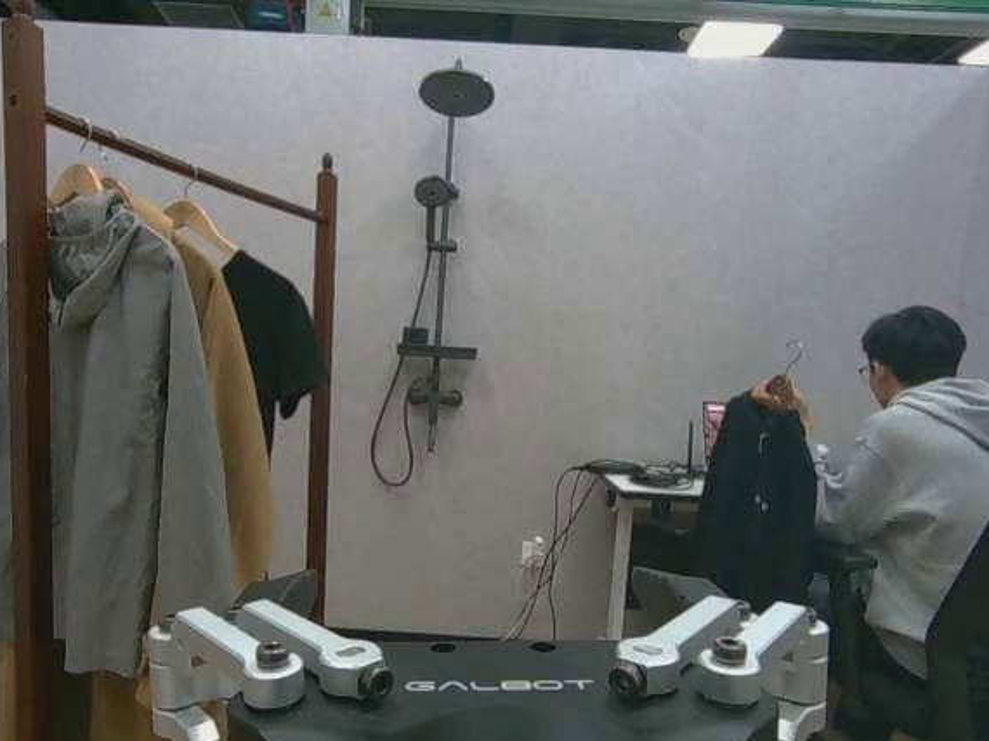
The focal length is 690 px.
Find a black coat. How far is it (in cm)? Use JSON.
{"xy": [757, 512], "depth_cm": 164.6}
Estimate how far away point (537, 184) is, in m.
2.43
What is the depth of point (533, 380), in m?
2.50
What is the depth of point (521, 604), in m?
2.59
